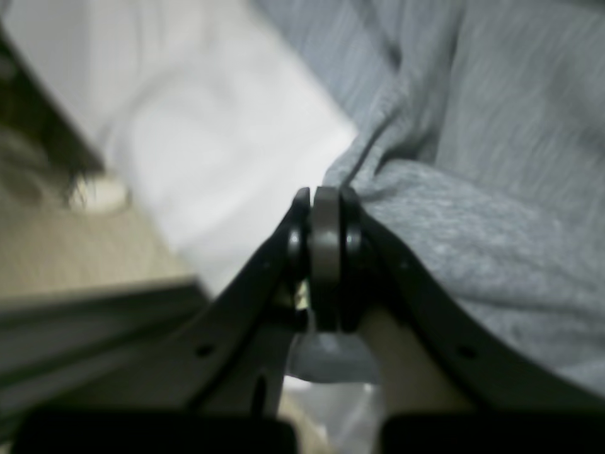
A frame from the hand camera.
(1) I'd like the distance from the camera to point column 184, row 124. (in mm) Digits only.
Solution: 268
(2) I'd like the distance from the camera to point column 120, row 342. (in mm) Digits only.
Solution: 261
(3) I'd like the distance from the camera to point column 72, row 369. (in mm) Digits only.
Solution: 225
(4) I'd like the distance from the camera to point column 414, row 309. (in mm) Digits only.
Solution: 67
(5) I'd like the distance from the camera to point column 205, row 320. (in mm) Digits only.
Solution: 68
